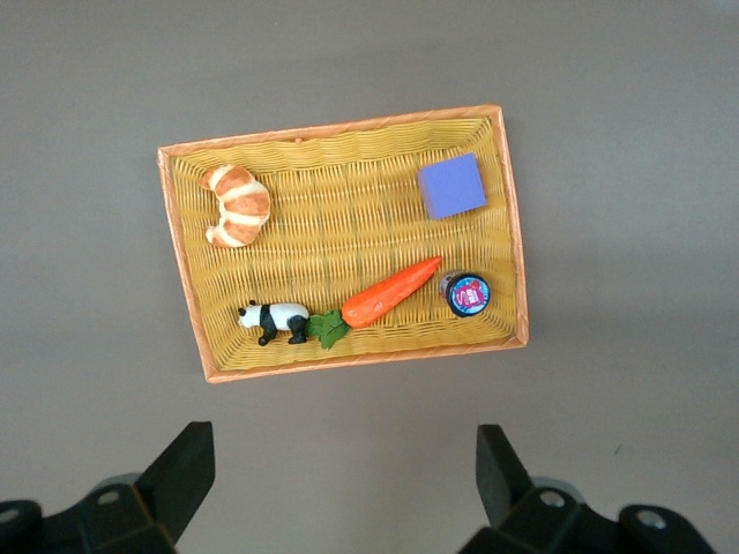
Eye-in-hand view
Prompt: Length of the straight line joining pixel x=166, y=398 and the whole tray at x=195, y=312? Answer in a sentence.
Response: That's roughly 6.3 inches.

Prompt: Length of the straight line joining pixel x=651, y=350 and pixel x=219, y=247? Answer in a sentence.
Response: That's roughly 23.1 inches.

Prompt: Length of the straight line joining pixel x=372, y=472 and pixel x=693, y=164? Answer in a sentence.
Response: That's roughly 23.1 inches.

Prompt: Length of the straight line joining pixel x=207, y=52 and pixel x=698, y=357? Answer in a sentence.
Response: That's roughly 29.7 inches.

